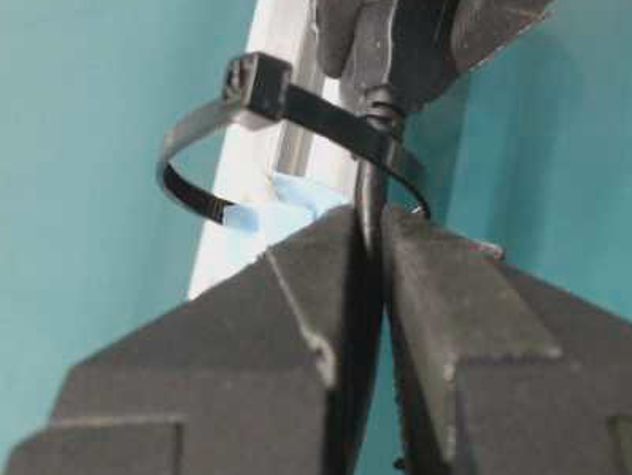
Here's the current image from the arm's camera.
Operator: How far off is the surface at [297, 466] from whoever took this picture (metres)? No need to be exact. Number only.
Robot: 0.07
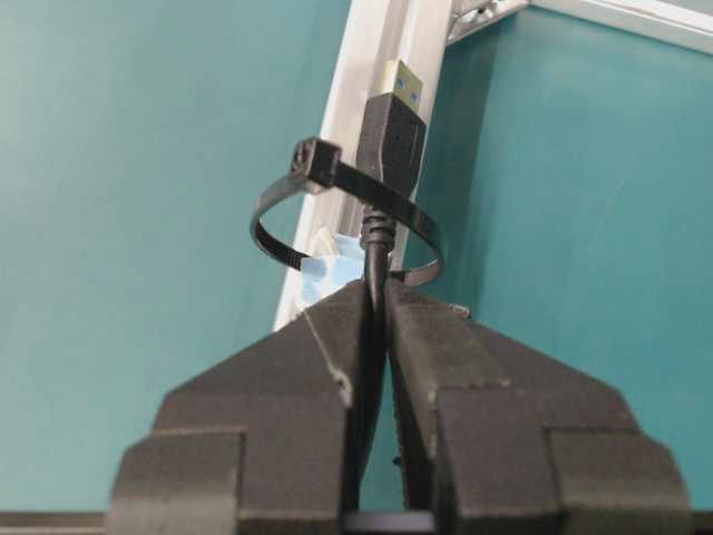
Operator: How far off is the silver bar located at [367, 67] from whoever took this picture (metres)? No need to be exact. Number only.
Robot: 0.22
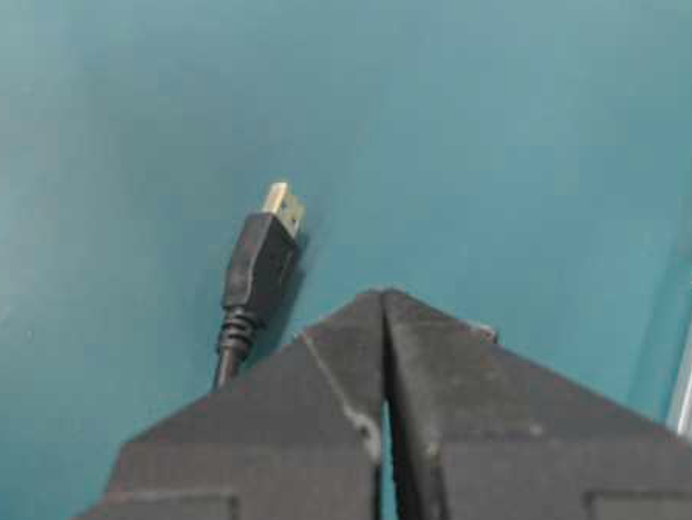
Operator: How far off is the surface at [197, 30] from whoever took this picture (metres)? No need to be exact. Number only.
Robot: 0.31
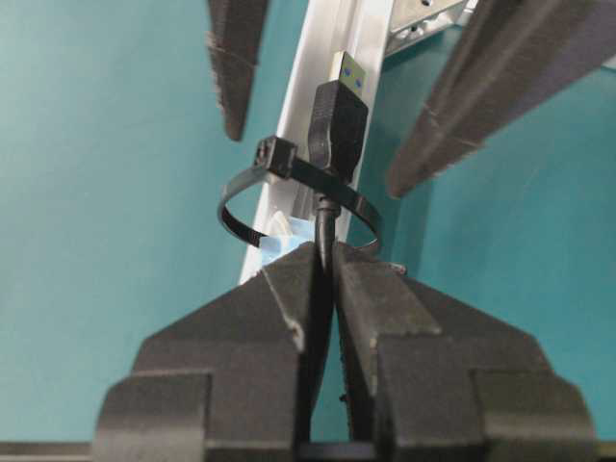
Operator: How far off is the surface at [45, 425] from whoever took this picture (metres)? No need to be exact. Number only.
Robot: 0.19
